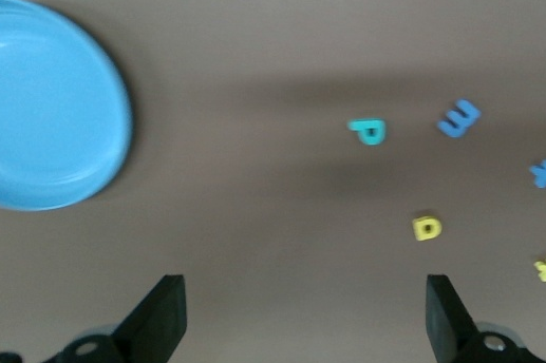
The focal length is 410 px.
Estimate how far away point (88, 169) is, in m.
0.397
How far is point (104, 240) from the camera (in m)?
0.434
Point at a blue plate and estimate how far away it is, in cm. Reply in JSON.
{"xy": [60, 103], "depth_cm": 38.5}
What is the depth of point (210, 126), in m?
0.401
